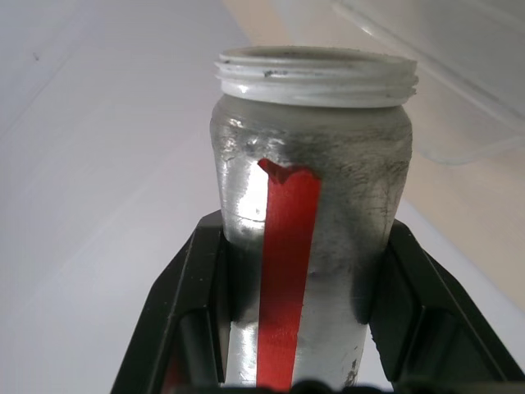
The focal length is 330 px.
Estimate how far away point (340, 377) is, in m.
0.091
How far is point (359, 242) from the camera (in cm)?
6.7
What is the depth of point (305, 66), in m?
0.056
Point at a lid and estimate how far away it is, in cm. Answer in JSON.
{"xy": [296, 75], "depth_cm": 5.7}
